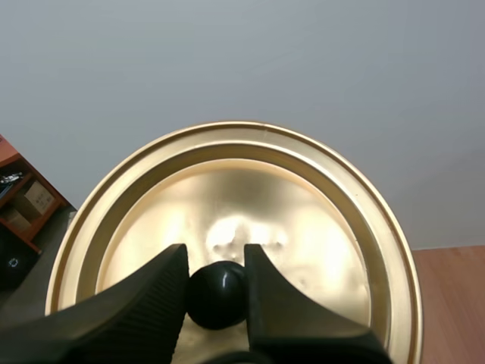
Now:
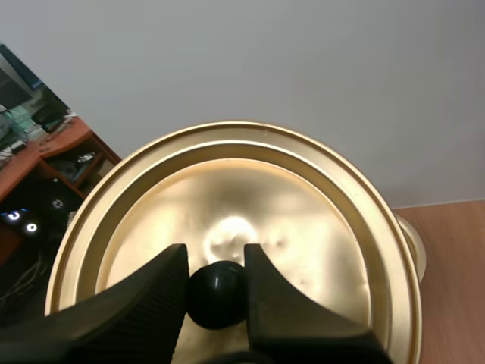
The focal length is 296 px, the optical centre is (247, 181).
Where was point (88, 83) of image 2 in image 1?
[52, 141]
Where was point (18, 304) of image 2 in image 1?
out of view
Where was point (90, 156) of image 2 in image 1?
[16, 177]
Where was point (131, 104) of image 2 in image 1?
[93, 162]
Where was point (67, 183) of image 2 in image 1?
out of view
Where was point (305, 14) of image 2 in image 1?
[255, 115]
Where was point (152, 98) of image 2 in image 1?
[115, 159]
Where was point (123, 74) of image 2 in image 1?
[90, 138]
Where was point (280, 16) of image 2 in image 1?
[235, 113]
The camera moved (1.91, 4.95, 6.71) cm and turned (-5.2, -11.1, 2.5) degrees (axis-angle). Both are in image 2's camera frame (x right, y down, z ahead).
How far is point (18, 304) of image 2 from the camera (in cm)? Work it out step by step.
In image 1: out of view, so can't triangulate
Estimated depth ≈ 208.7 cm
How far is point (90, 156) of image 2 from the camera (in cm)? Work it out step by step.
In image 1: (16, 177)
Lens distortion: small
Corrected for the turn = (16, 177) rotated by (5.2, 11.1, -2.5) degrees = (96, 160)
Parallax in x = 96 − 90 = 6 px, too small to triangulate
Estimated depth ≈ 250.5 cm
